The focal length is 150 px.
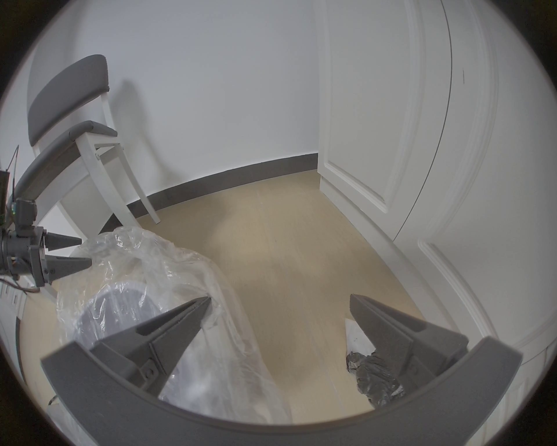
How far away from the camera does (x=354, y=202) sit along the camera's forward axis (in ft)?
1.36

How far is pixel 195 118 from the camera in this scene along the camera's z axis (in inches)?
18.89

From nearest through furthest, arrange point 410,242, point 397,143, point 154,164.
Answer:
1. point 397,143
2. point 410,242
3. point 154,164

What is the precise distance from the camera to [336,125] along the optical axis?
0.38m

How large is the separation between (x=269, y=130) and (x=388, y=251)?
0.65 meters

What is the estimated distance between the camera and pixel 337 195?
0.52 m

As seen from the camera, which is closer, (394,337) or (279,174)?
(394,337)

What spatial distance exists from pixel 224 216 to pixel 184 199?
0.995 feet

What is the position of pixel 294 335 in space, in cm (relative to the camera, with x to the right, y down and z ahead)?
(3.4, 22.9, 26.3)

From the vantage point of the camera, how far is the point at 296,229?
19.08 inches

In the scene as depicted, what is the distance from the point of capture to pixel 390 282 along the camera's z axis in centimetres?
31.3

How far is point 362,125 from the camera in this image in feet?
0.94

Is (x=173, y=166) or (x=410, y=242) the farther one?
(x=173, y=166)

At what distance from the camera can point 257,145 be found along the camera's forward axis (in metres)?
0.64

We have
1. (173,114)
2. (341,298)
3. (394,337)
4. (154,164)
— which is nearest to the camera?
(394,337)

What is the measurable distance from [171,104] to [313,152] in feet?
2.28

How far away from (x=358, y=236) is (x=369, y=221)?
72 millimetres

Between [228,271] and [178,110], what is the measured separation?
636 mm

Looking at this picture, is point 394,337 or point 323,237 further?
point 323,237

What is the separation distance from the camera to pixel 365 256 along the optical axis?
0.38 meters

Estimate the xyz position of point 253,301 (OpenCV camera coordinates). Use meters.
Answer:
(-0.058, 0.183, 0.324)

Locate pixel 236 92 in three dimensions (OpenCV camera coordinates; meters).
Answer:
(-0.165, -0.519, 0.462)

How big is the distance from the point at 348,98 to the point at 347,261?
0.43m
